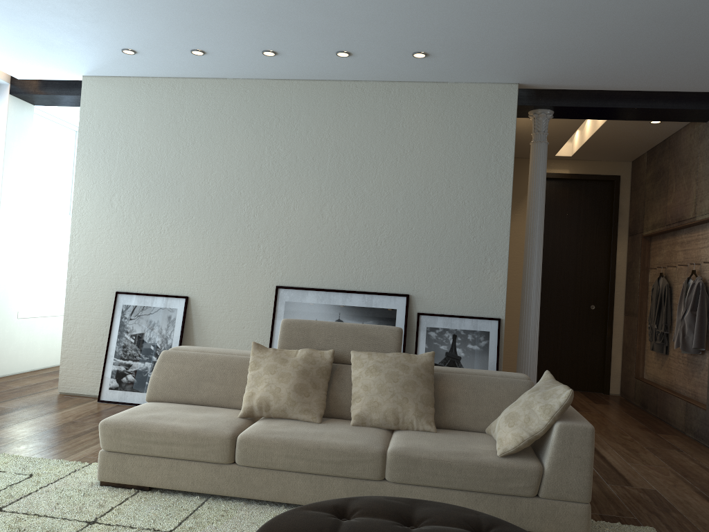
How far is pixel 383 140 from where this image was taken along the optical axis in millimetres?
5387

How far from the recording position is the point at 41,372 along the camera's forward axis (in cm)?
680

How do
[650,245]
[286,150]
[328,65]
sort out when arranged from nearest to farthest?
[328,65]
[286,150]
[650,245]

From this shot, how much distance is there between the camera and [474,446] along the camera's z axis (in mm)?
3208

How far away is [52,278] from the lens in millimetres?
7632

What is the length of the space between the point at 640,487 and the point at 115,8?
4.78 metres

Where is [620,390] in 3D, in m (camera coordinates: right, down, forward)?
(3.37, 1.57, 7.78)

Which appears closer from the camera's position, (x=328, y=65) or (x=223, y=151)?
(x=328, y=65)

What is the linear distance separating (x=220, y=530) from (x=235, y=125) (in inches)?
147

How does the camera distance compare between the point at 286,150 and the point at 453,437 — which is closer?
the point at 453,437

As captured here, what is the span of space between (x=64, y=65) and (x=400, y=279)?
359cm

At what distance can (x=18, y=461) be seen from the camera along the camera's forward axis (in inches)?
143

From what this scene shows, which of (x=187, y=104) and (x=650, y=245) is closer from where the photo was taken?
(x=187, y=104)

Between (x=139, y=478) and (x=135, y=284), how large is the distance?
8.92 feet

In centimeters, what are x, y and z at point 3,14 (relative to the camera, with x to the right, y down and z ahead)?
(-257, -184, 450)

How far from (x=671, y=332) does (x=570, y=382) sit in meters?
1.79

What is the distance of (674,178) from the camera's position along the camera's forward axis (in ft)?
20.9

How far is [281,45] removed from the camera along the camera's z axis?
4738 millimetres

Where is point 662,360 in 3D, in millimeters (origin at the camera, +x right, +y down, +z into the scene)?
(3360, 1032, 6704)

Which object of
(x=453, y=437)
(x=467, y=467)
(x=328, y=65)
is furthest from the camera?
(x=328, y=65)

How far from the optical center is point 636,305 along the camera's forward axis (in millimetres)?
7356

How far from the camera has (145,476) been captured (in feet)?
10.7

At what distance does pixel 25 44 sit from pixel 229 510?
166 inches
